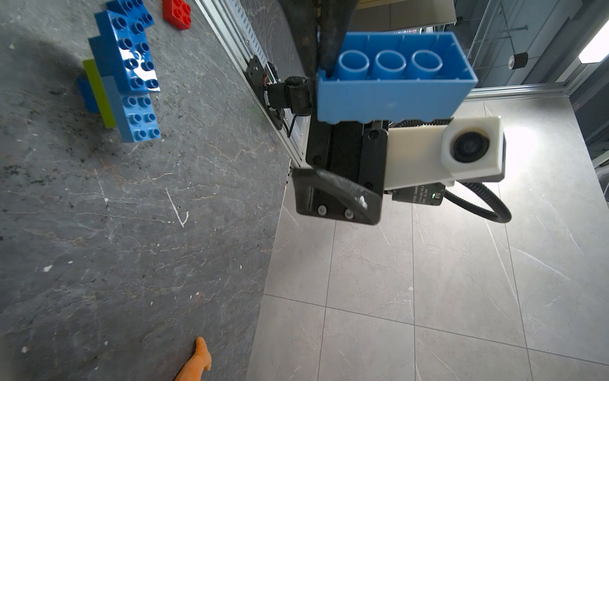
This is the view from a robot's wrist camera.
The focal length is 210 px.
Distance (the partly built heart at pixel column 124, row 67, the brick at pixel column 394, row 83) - 257 mm
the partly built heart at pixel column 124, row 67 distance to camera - 207 mm
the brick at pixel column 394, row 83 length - 74 mm
